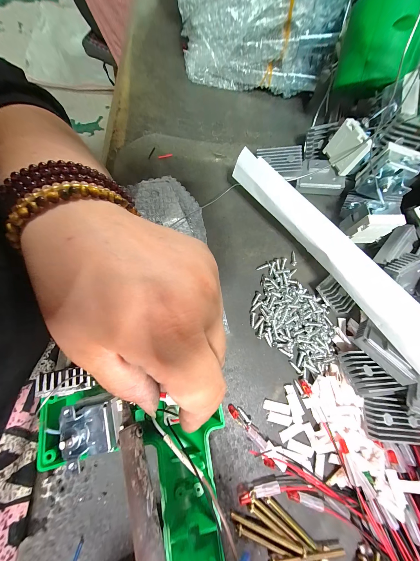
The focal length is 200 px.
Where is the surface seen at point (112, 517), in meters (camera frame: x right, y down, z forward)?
(-0.069, 0.168, 0.140)

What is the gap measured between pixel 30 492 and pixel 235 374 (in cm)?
16.5

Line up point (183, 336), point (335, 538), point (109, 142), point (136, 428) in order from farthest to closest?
point (109, 142) → point (335, 538) → point (136, 428) → point (183, 336)

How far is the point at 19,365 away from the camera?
0.142 meters

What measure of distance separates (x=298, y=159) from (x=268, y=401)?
23.2 centimetres

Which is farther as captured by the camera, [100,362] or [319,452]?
[319,452]

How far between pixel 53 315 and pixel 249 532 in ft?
0.666

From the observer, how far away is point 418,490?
0.482 ft

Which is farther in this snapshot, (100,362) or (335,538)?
(335,538)

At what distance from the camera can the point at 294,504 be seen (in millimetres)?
151

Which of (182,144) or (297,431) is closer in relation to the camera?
(297,431)

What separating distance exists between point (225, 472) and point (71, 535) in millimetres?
112

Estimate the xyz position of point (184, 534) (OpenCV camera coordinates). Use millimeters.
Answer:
(-15, 151, 117)

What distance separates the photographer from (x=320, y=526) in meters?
0.152

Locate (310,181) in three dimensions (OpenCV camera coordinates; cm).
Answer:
(10.3, -10.1, 20.4)

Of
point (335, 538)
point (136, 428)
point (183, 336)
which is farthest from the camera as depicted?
point (335, 538)

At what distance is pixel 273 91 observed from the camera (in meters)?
0.240

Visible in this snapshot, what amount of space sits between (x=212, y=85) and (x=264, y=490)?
0.407 m

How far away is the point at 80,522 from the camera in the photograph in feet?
0.453

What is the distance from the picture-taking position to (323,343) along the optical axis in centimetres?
17.2

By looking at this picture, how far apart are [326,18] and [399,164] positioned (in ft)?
0.533

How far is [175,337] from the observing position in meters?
0.072

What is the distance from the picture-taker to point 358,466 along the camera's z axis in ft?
0.504
